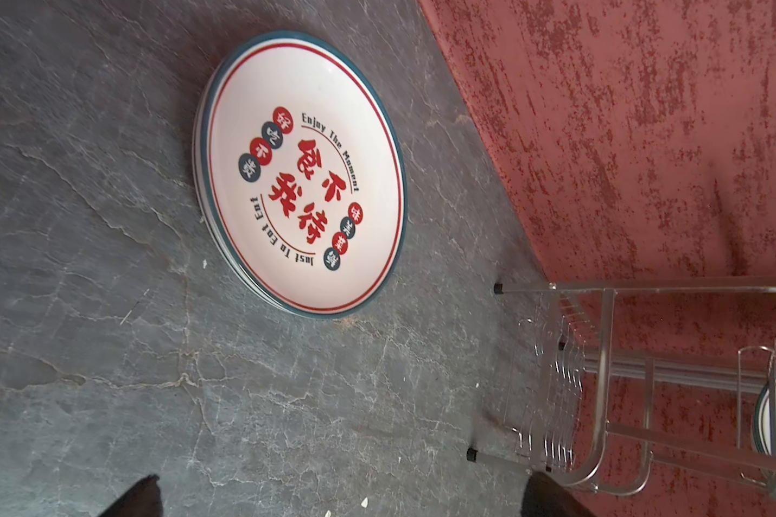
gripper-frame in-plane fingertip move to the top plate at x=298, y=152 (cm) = left: 3.6, up: 4.6
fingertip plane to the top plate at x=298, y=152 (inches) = 9.6
